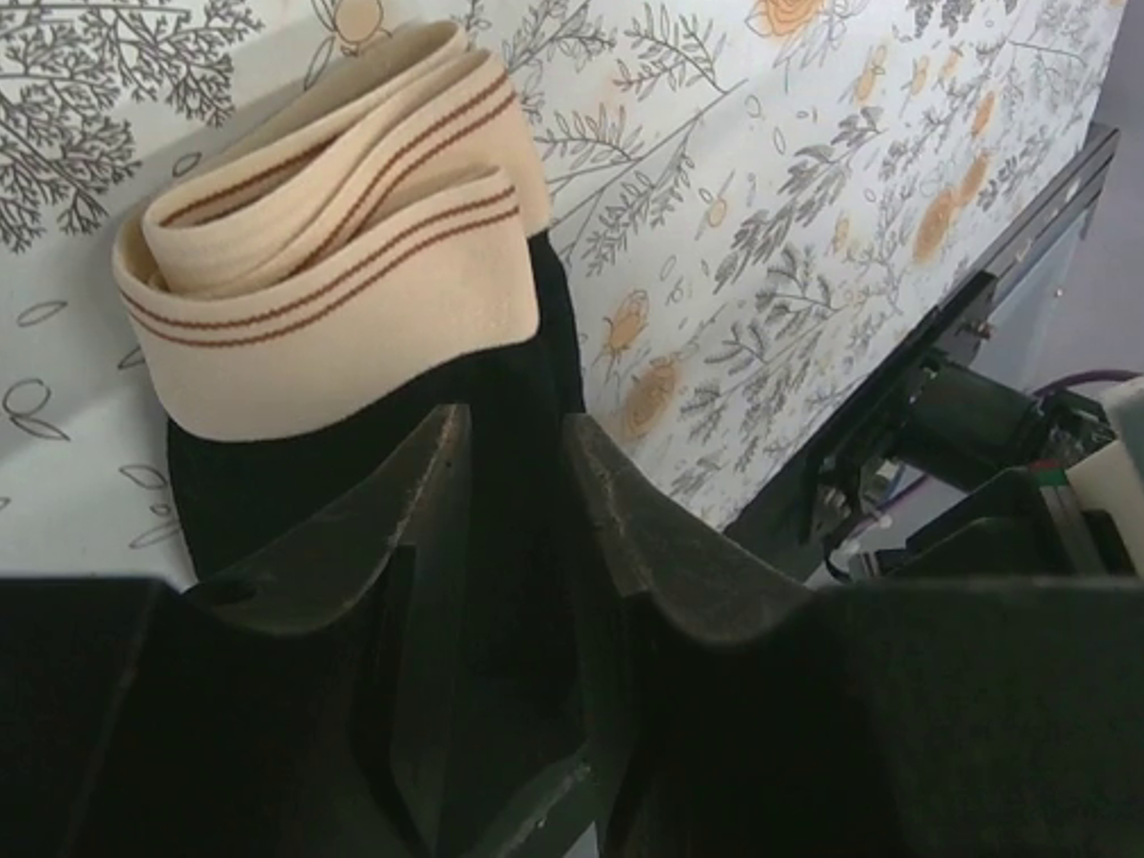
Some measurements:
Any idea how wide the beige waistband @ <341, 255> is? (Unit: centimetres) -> 5.1 cm
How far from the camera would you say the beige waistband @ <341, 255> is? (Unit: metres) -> 0.138 m
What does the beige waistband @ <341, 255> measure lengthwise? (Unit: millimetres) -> 75 mm
